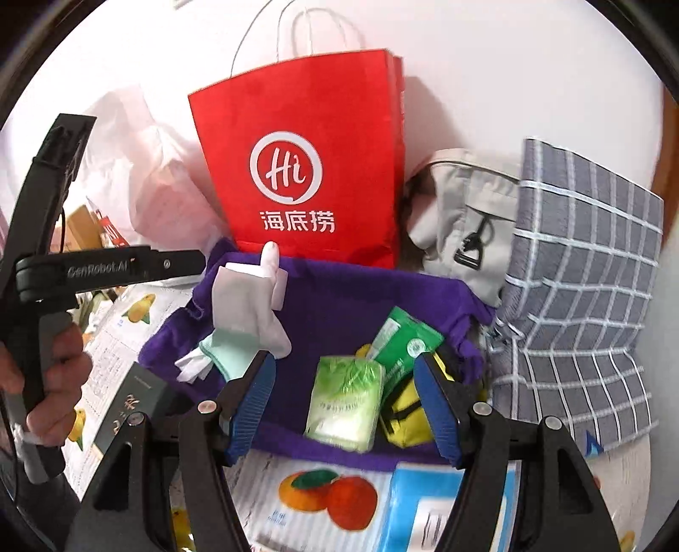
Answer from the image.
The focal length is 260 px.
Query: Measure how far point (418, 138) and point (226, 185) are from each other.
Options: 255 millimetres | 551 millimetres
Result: 255 millimetres
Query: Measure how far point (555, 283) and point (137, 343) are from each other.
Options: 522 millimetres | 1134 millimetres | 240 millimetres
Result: 522 millimetres
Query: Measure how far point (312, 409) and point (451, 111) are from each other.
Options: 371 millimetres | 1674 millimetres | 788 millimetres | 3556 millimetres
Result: 371 millimetres
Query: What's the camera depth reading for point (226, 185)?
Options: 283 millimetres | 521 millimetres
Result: 283 millimetres
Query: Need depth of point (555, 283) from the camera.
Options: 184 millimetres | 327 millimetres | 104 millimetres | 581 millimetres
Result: 184 millimetres
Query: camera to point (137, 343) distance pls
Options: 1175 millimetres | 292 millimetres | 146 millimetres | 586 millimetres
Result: 292 millimetres
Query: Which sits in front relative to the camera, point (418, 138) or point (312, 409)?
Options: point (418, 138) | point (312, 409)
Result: point (312, 409)
